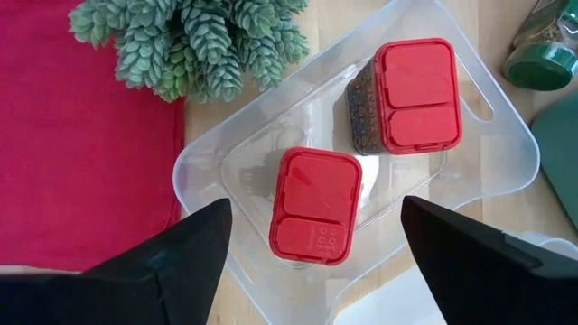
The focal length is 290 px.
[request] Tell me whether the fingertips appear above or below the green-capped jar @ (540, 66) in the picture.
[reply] Below.
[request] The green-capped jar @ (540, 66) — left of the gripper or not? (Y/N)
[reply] N.
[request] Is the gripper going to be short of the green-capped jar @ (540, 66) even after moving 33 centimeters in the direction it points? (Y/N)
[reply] N.
